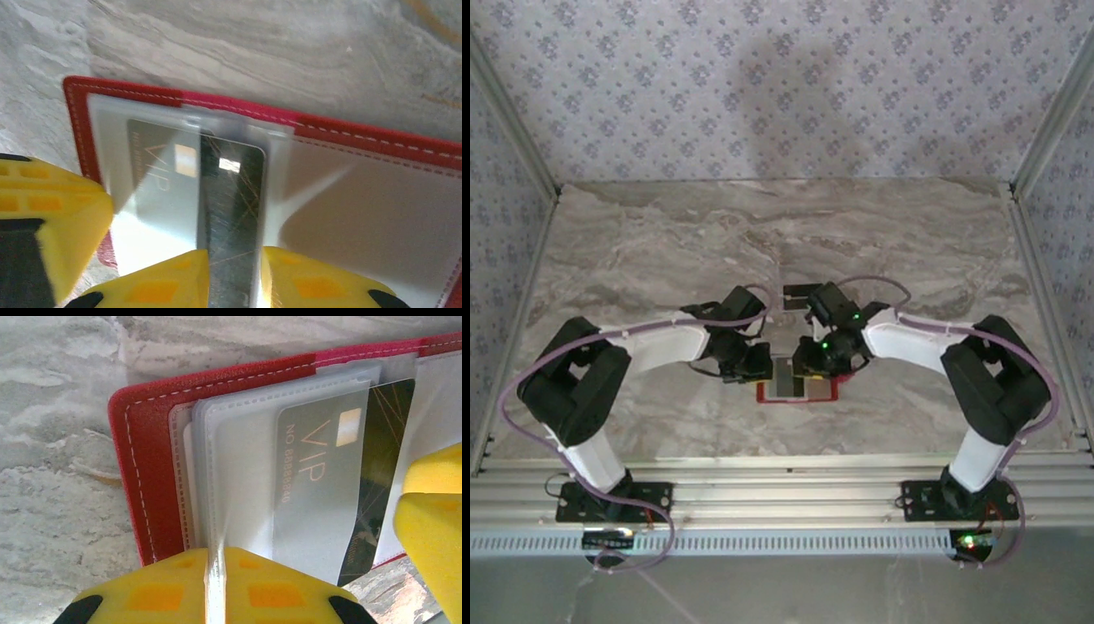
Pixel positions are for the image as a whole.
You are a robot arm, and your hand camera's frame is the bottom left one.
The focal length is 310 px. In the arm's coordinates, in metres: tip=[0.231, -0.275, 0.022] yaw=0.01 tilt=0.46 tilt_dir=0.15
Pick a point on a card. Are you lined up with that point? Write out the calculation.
Card: pixel (382, 455)
Going straight down, the gripper lands at: (200, 544)
Error right in the image ~ 0.064 m
Error up in the image ~ 0.023 m
Image right, in the arm's axes = (cos(yaw), sin(yaw)) = (cos(0.01), sin(0.01)) = (1.000, 0.010)
Image up, in the arm's axes = (-sin(yaw), cos(yaw)) = (-0.010, 1.000)
Move = error right * image right + error up * image up = 0.064 * (1.000, 0.010) + 0.023 * (-0.010, 1.000) = (0.064, 0.024) m
Goal = tip + move = (0.231, -0.275) + (0.064, 0.024) = (0.295, -0.251) m
Distance to move = sqrt(0.064**2 + 0.024**2) = 0.068 m
Lined up (within 0.02 m)? 0.068 >= 0.02, so no
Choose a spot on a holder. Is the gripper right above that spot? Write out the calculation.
Holder: pixel (150, 471)
Going straight down, the gripper lands at: (200, 544)
Error right in the image ~ -0.017 m
Error up in the image ~ 0.033 m
Image right, in the arm's axes = (cos(yaw), sin(yaw)) = (cos(0.01), sin(0.01)) = (1.000, 0.010)
Image up, in the arm's axes = (-sin(yaw), cos(yaw)) = (-0.010, 1.000)
Move = error right * image right + error up * image up = -0.017 * (1.000, 0.010) + 0.033 * (-0.010, 1.000) = (-0.017, 0.033) m
Goal = tip + move = (0.231, -0.275) + (-0.017, 0.033) = (0.214, -0.242) m
Distance to move = sqrt((-0.017)**2 + 0.033**2) = 0.037 m
Lined up (within 0.02 m)? 0.037 >= 0.02, so no
